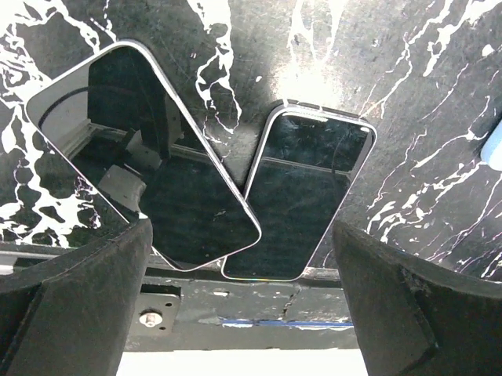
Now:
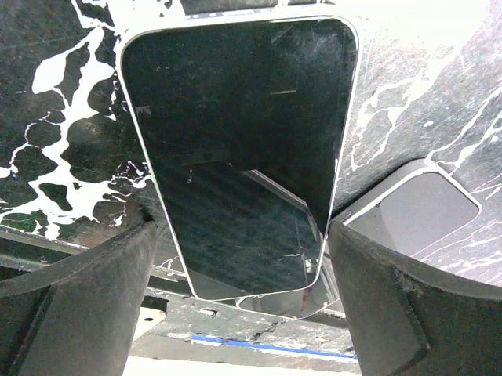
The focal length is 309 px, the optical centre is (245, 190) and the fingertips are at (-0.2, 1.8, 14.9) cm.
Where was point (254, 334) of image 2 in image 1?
[282, 311]
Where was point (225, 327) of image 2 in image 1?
[247, 306]
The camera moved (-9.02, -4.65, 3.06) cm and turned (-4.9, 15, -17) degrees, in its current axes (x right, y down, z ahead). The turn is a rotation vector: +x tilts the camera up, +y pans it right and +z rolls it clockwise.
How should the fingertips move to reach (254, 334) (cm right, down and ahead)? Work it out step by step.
In image 1: (282, 311)
Lens distortion: small
Corrected for the turn = (282, 311) rotated by (4.9, -15, 17) degrees = (169, 277)
Shift in x = 169 - 254 = -85 px
Pixels from centre = 169 - 245 = -76 px
Depth = (focal length * move right - pixels from centre * move ahead) / shift = (309 * (-9.02) - (-76) * 3.06) / (-85) = (-2787.18 - (-232.56)) / (-85) = -2554.62 / (-85) = 30.1 cm
Right of the camera = (x - centre x) * depth / focal length = (254 - 245) * 30.1 / 309 = 0.9 cm
Down from the camera = (y - centre y) * depth / focal length = (334 - 190) * 30.1 / 309 = 14.0 cm
From the fingertips = (right, down, depth) - fingertips = (0.9, 14.0, 30.1) - (-0.2, 1.8, 14.9) = (1.1, 12.2, 15.2) cm
Would the fingertips close on that exact spot? no
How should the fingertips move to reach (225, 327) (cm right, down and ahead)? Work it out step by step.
In image 1: (247, 306)
Lens distortion: small
Corrected for the turn = (247, 306) rotated by (4.9, -15, 17) degrees = (135, 265)
Shift in x = 135 - 225 = -90 px
Pixels from centre = 135 - 245 = -110 px
Depth = (focal length * move right - pixels from centre * move ahead) / shift = (309 * (-9.02) - (-110) * 3.06) / (-90) = (-2787.18 - (-336.6)) / (-90) = -2450.58 / (-90) = 27.2 cm
Right of the camera = (x - centre x) * depth / focal length = (225 - 245) * 27.2 / 309 = -1.8 cm
Down from the camera = (y - centre y) * depth / focal length = (327 - 190) * 27.2 / 309 = 12.1 cm
From the fingertips = (right, down, depth) - fingertips = (-1.8, 12.1, 27.2) - (-0.2, 1.8, 14.9) = (-1.6, 10.3, 12.3) cm
Would the fingertips close on that exact spot? no
